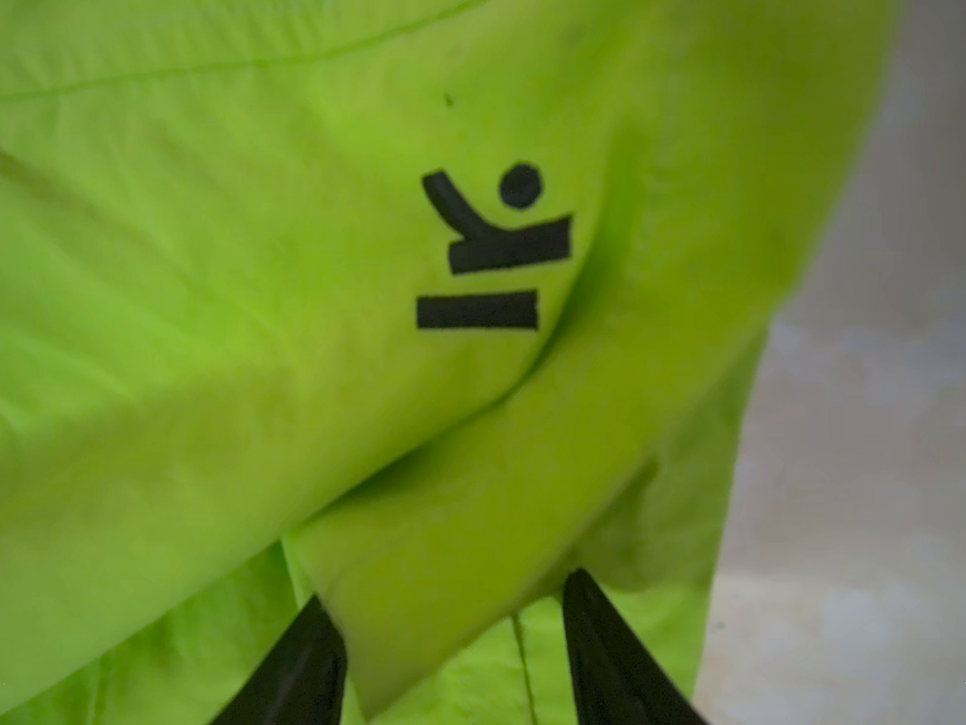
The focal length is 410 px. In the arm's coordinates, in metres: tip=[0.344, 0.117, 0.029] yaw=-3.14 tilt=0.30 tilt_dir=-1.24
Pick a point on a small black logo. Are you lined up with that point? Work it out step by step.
Small black logo: at (491, 248)
Going straight down, the gripper lands at: (453, 555)
Offset right in the picture ≈ 0.009 m
Offset up in the picture ≈ 0.074 m
Picture right, in the arm's axes = (cos(yaw), sin(yaw)) = (cos(-3.14), sin(-3.14)) = (-1.000, -0.002)
Picture up, in the arm's axes = (-sin(yaw), cos(yaw)) = (0.002, -1.000)
Move = offset right * picture right + offset up * picture up = 0.009 * (-1.000, -0.002) + 0.074 * (0.002, -1.000) = (-0.009, -0.074) m
Target = tip + move = (0.344, 0.117) + (-0.009, -0.074) = (0.335, 0.043) m
Distance to move = sqrt((-0.009)^2 + (-0.074)^2) = 0.075 m
Lined up (within 0.02 m)? 0.075 >= 0.02, so no
